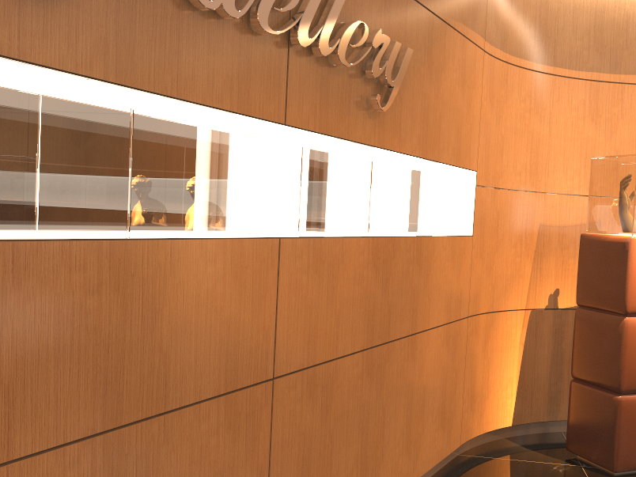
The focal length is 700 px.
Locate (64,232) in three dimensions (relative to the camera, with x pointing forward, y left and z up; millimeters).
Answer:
(1748, 619, 15)

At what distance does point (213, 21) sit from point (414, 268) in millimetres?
1841

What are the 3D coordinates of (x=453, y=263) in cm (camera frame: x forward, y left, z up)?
(410, -80, -14)

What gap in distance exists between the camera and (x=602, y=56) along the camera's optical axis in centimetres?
500

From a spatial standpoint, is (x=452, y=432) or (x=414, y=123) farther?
(x=452, y=432)

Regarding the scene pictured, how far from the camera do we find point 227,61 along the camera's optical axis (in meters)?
2.23

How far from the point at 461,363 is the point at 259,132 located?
2499 millimetres

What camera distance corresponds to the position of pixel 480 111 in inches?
171

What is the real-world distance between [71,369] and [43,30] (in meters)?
0.82

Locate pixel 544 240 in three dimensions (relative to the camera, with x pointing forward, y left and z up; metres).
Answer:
(4.94, -1.62, -0.01)

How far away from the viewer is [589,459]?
4.40 metres

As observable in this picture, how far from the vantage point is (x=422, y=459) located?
3864mm

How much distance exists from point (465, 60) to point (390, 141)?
111cm

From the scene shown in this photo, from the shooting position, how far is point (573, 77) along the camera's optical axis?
195 inches

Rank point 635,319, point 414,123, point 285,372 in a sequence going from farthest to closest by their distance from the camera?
point 635,319
point 414,123
point 285,372

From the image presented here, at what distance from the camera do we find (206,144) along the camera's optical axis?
2.18 m

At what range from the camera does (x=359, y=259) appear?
10.1 feet

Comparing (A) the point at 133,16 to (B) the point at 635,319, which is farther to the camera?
(B) the point at 635,319

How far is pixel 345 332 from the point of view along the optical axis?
3.00m

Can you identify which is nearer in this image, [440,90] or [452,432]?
[440,90]

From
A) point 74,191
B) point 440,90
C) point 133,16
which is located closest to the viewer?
point 74,191

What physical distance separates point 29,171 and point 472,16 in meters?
3.13

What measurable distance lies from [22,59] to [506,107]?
3.61m
